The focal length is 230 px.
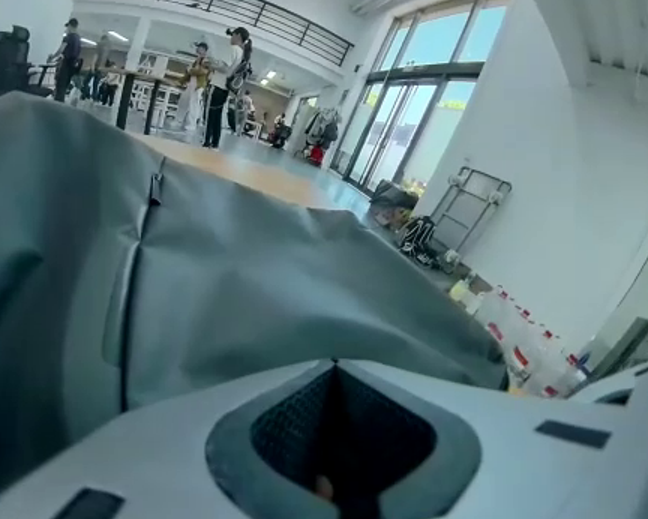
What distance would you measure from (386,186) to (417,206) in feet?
1.82

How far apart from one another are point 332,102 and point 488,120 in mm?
4501

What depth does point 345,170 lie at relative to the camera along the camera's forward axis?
4864 millimetres

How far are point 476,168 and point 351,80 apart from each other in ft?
13.96

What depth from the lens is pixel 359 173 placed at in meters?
4.60

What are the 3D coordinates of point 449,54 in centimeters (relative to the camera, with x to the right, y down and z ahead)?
(209.6, -344.2, 264.3)

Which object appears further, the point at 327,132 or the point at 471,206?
the point at 327,132

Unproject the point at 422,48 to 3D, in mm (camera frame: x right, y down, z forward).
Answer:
(1883, -4081, 3126)

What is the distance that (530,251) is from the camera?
161.2 cm

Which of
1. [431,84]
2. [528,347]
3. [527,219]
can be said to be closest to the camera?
[528,347]

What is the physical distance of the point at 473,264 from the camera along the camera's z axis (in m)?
2.09

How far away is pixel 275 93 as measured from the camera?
6153 mm

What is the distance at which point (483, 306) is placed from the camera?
70.43 inches

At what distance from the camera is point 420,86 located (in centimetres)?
327.7

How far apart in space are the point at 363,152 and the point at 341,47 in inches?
130.18

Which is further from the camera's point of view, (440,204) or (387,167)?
(387,167)

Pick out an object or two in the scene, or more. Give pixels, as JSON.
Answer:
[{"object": "fabric", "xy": [228, 281]}]

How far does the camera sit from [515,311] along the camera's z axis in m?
1.55
